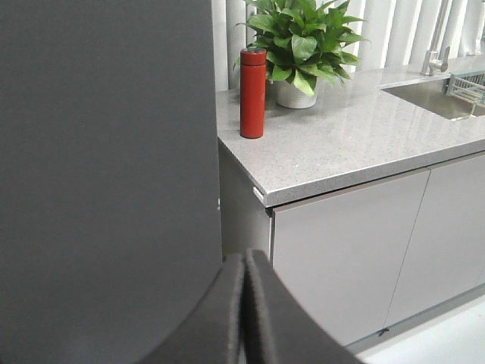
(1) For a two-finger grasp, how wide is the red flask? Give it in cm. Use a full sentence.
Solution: Measured across, the red flask comes to 6.3 cm.
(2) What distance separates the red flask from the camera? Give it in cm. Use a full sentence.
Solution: The red flask has a depth from the camera of 92.1 cm.
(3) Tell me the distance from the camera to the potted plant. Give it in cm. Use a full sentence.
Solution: Along the camera's viewing axis, the potted plant is 96.3 cm out.
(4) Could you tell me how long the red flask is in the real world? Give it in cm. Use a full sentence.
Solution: The estimate for the length of the red flask is 22.7 cm.
